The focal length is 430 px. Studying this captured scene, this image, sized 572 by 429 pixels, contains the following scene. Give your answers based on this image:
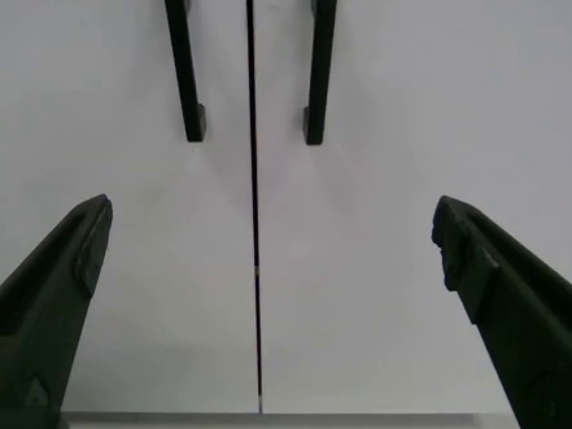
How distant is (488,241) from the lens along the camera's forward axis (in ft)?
0.347

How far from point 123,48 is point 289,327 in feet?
1.054

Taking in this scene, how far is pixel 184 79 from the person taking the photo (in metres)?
0.235

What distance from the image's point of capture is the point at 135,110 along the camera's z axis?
271 mm

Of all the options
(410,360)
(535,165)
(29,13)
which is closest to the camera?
(29,13)

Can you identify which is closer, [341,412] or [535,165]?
[535,165]

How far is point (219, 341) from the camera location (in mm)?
476

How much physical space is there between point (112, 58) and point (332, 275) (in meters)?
0.258

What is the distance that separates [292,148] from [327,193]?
50mm

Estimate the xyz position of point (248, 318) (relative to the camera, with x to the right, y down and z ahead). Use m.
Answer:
(-0.040, 0.109, 0.443)

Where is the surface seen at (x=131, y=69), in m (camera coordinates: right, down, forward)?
(-0.094, -0.088, 0.251)

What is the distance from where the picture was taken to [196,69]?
253mm

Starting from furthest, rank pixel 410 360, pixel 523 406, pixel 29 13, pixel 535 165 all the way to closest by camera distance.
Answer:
pixel 410 360
pixel 535 165
pixel 29 13
pixel 523 406

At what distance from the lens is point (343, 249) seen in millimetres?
371

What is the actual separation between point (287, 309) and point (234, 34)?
278mm

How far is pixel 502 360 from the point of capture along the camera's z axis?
0.097m

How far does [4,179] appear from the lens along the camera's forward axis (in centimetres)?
30.5

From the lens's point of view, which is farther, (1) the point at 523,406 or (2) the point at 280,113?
(2) the point at 280,113

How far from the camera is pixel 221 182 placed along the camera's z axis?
315 millimetres

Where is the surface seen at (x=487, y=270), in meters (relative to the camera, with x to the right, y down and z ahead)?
(0.045, 0.013, 0.101)

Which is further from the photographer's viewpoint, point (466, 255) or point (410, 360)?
point (410, 360)

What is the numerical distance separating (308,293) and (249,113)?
20.4 cm

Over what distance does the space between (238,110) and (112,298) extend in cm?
25.2
